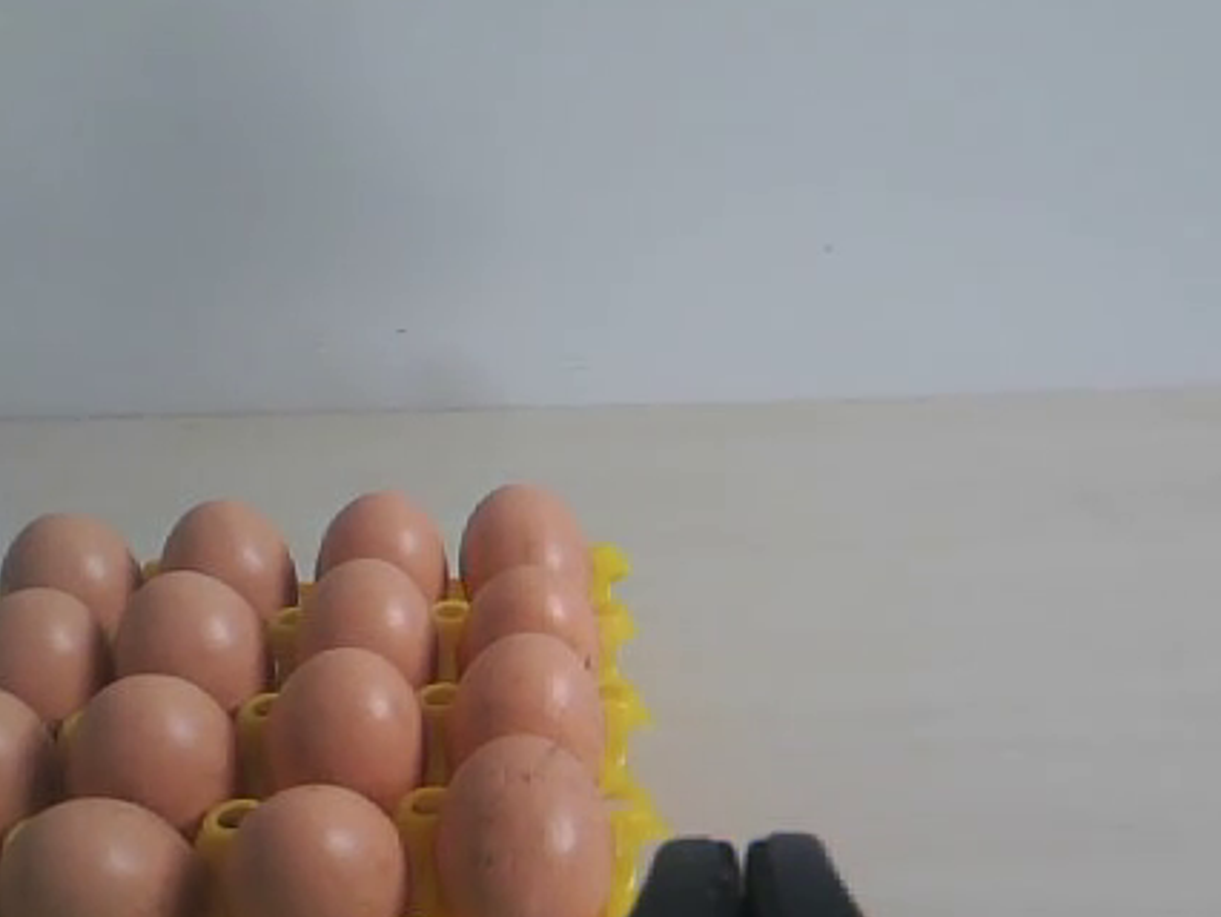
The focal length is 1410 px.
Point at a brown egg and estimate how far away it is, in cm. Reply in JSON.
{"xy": [313, 869], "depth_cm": 32.2}
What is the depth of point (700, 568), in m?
0.57
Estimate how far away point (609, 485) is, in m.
0.63
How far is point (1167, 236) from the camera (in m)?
0.67
